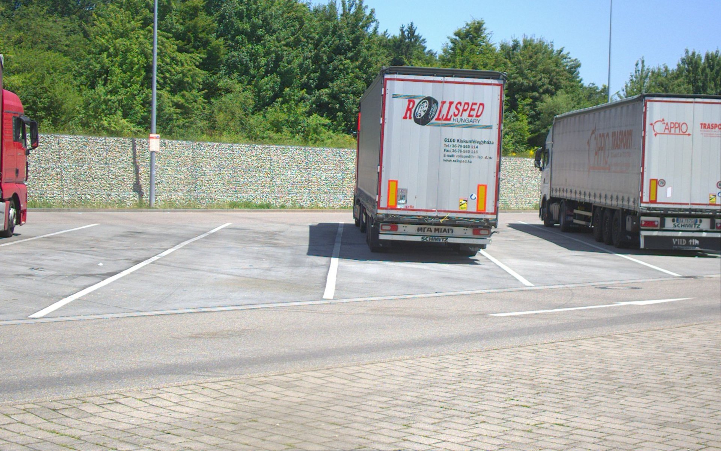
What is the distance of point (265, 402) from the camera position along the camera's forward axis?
28.1 ft

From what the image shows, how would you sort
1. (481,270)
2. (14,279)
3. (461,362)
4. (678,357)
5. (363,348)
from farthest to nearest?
(481,270)
(14,279)
(363,348)
(678,357)
(461,362)

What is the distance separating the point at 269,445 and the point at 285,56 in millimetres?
51218

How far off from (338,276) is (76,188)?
2560cm

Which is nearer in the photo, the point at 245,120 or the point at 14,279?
the point at 14,279

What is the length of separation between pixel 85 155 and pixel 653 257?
76.4ft

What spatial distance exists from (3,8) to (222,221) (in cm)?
1608

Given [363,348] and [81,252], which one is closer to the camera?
[363,348]

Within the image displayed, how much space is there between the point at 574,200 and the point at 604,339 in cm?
3091

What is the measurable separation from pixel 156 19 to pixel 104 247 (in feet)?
96.4

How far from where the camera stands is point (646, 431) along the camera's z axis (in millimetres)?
7981

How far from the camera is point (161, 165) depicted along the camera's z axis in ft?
160

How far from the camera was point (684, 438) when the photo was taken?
7.71 m

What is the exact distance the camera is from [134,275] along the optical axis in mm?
21239

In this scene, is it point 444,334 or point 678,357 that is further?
point 444,334

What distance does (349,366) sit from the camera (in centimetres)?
1034

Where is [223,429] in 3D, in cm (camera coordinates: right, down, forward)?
(-79, 121, 753)

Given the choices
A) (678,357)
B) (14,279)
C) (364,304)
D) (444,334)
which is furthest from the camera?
(14,279)

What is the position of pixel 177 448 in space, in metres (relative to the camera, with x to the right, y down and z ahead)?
(-0.98, 1.23, 6.99)

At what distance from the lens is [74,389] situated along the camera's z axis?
957cm

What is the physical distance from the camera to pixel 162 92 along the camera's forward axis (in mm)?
51514

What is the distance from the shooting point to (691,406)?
8.95 m

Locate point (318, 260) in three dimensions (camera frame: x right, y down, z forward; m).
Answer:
(-0.80, 0.80, 25.93)
